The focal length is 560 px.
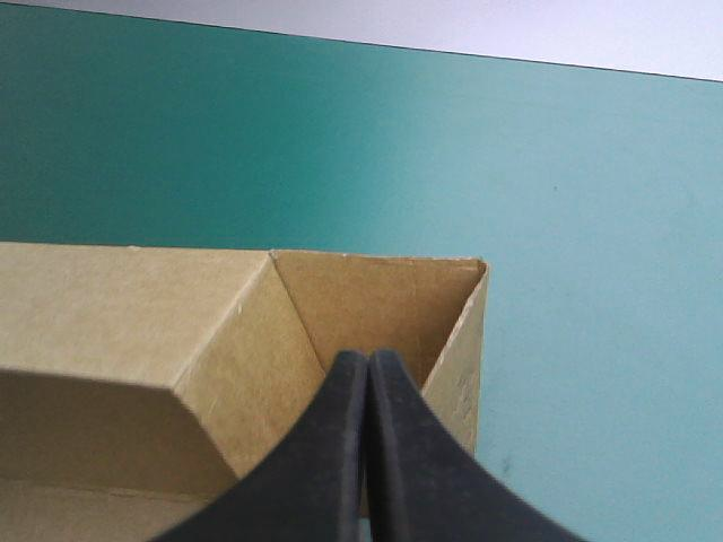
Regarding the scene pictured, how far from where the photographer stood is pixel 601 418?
14.32 inches

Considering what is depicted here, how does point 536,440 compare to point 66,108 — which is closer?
point 536,440

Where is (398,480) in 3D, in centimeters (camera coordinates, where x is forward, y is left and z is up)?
(7.3, -0.5, -3.1)

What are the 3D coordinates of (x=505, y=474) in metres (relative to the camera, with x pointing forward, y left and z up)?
(0.352, -0.091, -0.144)

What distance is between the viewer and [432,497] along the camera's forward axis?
6.8 cm

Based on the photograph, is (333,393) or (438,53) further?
(438,53)

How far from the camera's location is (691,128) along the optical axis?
1.561 ft

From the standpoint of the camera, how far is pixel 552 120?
491 mm

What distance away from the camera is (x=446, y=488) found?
0.232 feet

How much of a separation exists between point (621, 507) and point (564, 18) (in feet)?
1.338

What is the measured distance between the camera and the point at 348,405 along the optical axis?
94 mm

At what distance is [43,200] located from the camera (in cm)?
49.2

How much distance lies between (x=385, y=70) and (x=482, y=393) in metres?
0.318

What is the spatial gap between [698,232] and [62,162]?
537 millimetres

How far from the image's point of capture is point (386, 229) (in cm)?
44.8

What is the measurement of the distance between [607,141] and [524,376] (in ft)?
0.728
